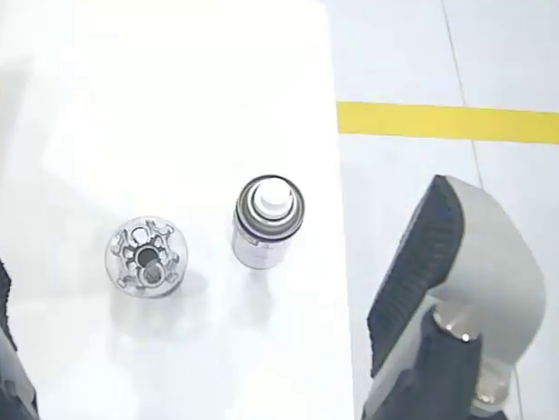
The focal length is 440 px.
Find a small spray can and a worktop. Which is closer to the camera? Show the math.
Small spray can: at (265, 222), depth ≈ 27.0 cm
Worktop: at (163, 74), depth ≈ 42.7 cm
Comparison: 27.0 < 42.7
Answer: small spray can
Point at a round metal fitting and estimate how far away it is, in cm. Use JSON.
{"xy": [144, 259], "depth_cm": 30.2}
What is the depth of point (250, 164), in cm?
39.0
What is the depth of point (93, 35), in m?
0.45
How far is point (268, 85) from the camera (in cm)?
42.1
